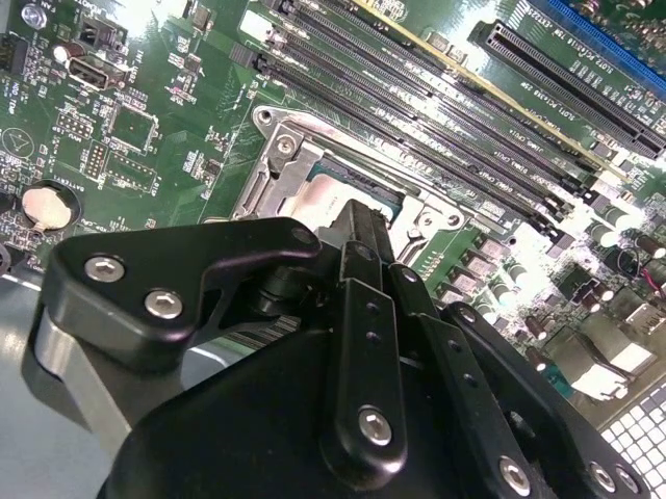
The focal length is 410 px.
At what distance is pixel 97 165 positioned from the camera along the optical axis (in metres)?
0.175

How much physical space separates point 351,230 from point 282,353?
2.65 inches

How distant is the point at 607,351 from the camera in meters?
0.199

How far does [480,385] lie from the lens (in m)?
0.084

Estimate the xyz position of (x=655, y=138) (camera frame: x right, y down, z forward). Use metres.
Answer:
(0.130, -0.044, 0.164)

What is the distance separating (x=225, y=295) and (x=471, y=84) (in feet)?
0.422

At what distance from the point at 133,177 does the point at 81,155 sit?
22 mm

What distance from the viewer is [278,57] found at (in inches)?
6.01

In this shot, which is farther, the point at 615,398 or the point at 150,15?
the point at 615,398

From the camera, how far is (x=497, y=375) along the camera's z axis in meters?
0.103

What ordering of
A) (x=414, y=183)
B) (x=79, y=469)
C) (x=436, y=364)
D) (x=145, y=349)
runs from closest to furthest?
(x=145, y=349) → (x=436, y=364) → (x=414, y=183) → (x=79, y=469)

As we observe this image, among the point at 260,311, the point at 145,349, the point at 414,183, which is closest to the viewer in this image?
the point at 145,349

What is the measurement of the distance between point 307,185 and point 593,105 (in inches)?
4.64

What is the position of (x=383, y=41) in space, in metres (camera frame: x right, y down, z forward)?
(0.019, -0.077, 0.153)

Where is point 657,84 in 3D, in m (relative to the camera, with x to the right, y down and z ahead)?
(0.125, -0.062, 0.156)

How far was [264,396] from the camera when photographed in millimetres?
67

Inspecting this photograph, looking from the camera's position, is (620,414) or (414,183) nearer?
(414,183)

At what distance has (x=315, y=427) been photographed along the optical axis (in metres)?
0.066

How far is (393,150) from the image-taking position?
173 mm

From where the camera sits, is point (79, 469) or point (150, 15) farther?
point (79, 469)

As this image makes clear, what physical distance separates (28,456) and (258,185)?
23.1 cm

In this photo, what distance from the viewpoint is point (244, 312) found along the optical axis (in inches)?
4.16
